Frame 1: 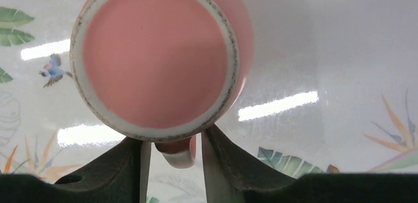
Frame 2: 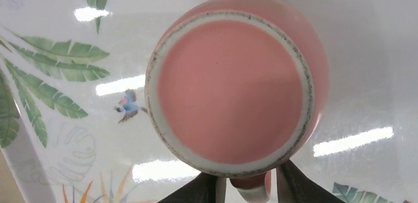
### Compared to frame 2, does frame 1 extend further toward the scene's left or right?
Right.

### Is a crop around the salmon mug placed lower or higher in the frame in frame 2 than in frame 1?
Lower.

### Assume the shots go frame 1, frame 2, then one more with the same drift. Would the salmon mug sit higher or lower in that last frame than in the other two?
Lower.

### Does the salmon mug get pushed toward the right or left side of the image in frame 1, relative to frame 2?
Left.

